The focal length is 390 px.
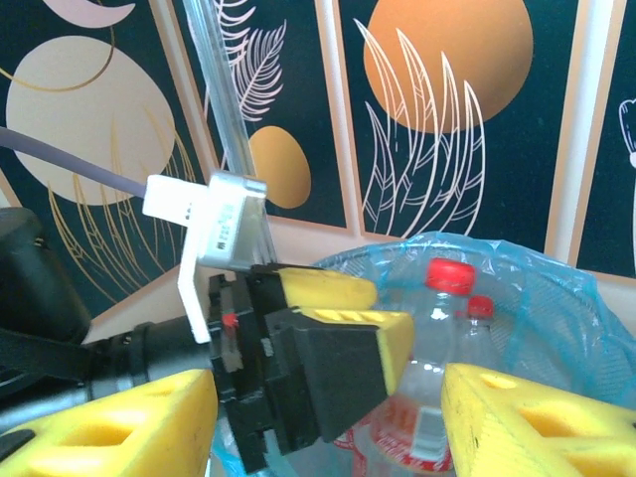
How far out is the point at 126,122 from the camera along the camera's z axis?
651mm

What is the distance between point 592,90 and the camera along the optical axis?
1.494 feet

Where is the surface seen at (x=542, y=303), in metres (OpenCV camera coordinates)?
(0.174, 0.047, 0.301)

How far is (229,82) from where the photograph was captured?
766mm

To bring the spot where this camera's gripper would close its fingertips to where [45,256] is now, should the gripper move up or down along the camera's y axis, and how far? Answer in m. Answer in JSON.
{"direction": "up", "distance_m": 0.029}

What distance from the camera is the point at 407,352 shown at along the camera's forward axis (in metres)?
0.20

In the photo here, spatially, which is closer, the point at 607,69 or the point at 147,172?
the point at 607,69

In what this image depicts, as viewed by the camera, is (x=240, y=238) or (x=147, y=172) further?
(x=147, y=172)

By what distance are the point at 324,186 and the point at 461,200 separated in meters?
0.27

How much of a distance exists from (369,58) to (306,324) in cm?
53.3

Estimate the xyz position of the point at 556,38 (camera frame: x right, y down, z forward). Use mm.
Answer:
(277, -237, 451)

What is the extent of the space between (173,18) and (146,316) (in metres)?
0.54

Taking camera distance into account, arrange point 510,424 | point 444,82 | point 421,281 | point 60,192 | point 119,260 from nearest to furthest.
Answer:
point 510,424 → point 421,281 → point 444,82 → point 60,192 → point 119,260

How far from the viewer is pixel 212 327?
17.9 centimetres

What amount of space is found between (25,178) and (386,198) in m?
0.56

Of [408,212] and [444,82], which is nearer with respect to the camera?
[444,82]

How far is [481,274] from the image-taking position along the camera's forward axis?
1.105 feet

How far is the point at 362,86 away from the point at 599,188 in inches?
14.26

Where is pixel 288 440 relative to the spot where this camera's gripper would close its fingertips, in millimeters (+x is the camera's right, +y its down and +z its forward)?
(-15, 54, 80)

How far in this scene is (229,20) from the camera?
0.70 meters

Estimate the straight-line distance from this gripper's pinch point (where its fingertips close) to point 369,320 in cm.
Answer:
9.5

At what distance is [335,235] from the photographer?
2.671 ft

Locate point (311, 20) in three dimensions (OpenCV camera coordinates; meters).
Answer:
(-0.010, -0.350, 0.614)

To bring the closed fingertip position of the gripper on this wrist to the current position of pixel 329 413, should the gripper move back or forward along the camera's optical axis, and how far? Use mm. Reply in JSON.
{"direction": "forward", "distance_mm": 80}

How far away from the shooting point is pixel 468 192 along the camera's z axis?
0.60 metres

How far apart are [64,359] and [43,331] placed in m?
0.02

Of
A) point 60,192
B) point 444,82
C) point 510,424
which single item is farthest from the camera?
point 60,192
